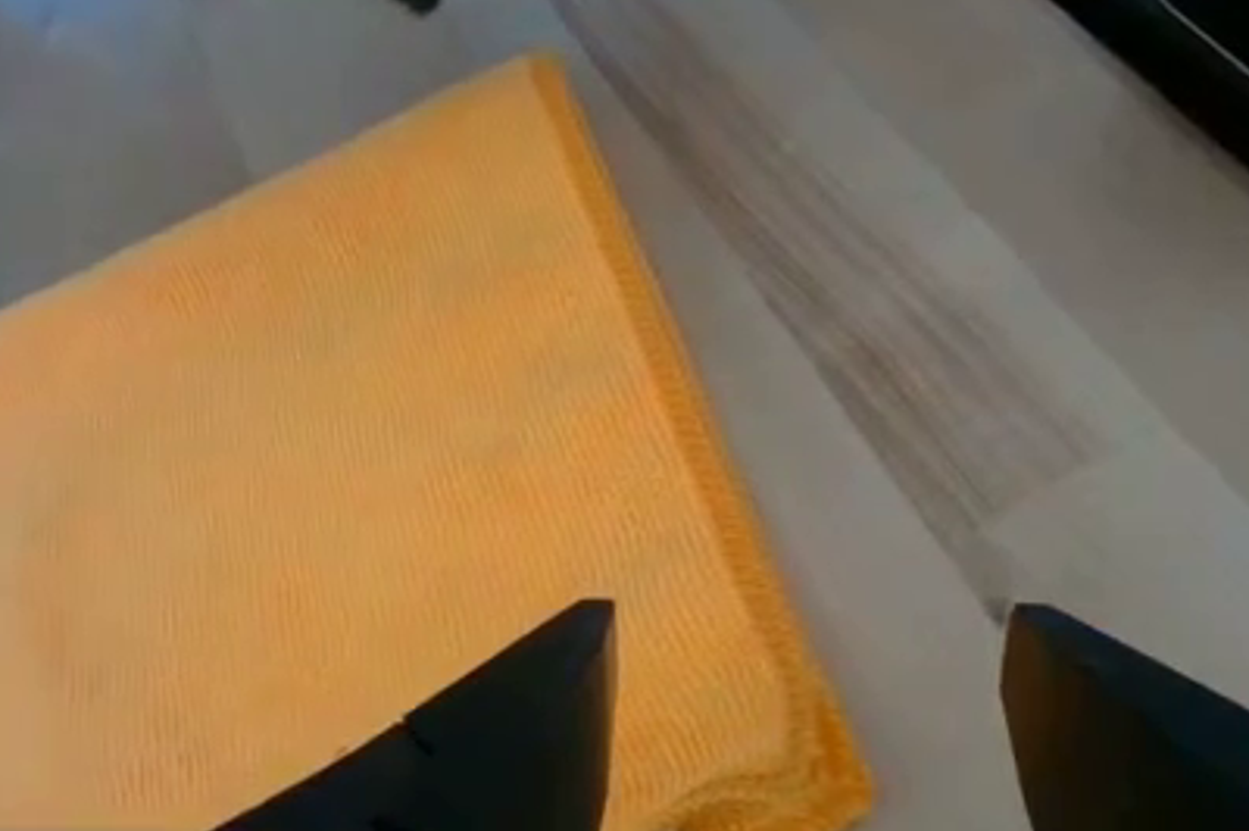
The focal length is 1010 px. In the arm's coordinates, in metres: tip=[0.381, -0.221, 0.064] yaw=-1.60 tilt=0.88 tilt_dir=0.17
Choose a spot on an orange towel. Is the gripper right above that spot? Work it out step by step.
Orange towel: at (148, 532)
Going straight down, the gripper lands at: (885, 789)
Gap right in the picture ≈ -0.160 m
Gap up in the picture ≈ 0.064 m
Picture right, in the arm's axes = (cos(yaw), sin(yaw)) = (cos(-1.60), sin(-1.60)) = (-0.029, -1.000)
Picture up, in the arm's axes = (-sin(yaw), cos(yaw)) = (1.000, -0.029)
Move = gap right · picture right + gap up · picture up = -0.160 · (-0.029, -1.000) + 0.064 · (1.000, -0.029) = (0.069, 0.158) m
Target = tip + move = (0.381, -0.221) + (0.069, 0.158) = (0.450, -0.063) m
Length of the move = √(0.069² + 0.158²) = 0.172 m
Lined up (within 0.02 m)? 0.172 ≥ 0.02, so no
